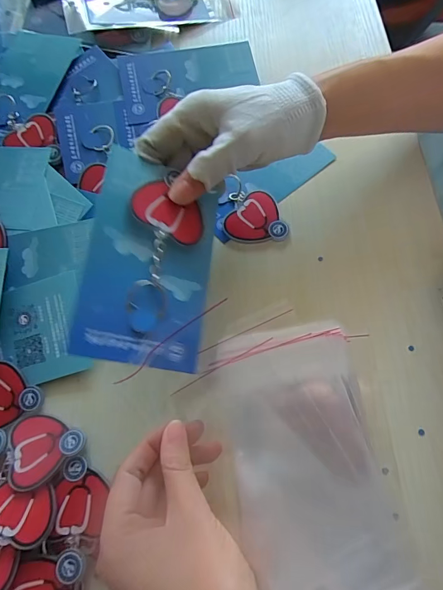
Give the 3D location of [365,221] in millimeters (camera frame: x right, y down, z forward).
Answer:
(122, -62, 318)

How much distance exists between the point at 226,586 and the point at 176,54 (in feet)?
1.42

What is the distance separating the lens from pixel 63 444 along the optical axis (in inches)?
10.50

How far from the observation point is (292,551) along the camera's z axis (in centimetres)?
23.5

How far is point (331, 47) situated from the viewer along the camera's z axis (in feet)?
1.38

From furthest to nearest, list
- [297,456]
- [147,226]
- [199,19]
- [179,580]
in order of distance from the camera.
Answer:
1. [199,19]
2. [297,456]
3. [147,226]
4. [179,580]

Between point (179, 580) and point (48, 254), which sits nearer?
point (179, 580)

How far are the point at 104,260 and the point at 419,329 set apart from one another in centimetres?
23.3

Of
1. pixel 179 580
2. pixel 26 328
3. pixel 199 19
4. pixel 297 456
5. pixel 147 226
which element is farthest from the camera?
pixel 199 19

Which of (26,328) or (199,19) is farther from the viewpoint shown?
(199,19)

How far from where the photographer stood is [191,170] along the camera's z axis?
0.24 meters

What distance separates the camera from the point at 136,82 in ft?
1.23

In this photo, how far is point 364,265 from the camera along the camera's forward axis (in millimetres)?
306

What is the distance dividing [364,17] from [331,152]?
0.667 ft

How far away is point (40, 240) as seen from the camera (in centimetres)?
31.4

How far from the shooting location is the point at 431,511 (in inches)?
9.48

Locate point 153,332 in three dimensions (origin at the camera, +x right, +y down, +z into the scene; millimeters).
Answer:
(-41, 23, 230)

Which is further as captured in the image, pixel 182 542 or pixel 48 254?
pixel 48 254

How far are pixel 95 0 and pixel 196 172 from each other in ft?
1.12

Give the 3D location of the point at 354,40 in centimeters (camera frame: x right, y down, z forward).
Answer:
(14.6, -28.1, 41.6)

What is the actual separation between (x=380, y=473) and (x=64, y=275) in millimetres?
275

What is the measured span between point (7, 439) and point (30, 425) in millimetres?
18

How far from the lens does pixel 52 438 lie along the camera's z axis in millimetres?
271
